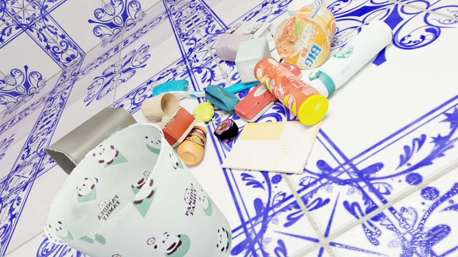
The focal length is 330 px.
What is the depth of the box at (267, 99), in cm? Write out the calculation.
Edge pixels: (241, 117), (295, 65)
Physical span parallel to the image plane ≈ 20.3 cm
Span in pixels = √((295 − 241)² + (117 − 65)²) = 75 px
Distance from the camera = focal length × physical span ÷ span in pixels = 330 × 20.3 ÷ 75 = 89.3 cm
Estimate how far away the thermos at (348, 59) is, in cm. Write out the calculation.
Edge pixels: (315, 89), (388, 25)
Physical span parallel to the image plane ≈ 22.5 cm
Span in pixels = √((388 − 315)² + (89 − 25)²) = 97 px
Distance from the camera = focal length × physical span ÷ span in pixels = 330 × 22.5 ÷ 97 = 76.5 cm
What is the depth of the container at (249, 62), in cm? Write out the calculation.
Edge pixels: (252, 39), (252, 81)
Physical span parallel to the image plane ≈ 12.5 cm
Span in pixels = 81 − 39 = 42 px
Distance from the camera = focal length × physical span ÷ span in pixels = 330 × 12.5 ÷ 42 = 98.2 cm
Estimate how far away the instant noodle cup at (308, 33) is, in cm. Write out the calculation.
Edge pixels: (305, 6), (305, 69)
Physical span parallel to the image plane ≈ 16.9 cm
Span in pixels = 69 − 6 = 63 px
Distance from the camera = focal length × physical span ÷ span in pixels = 330 × 16.9 ÷ 63 = 88.5 cm
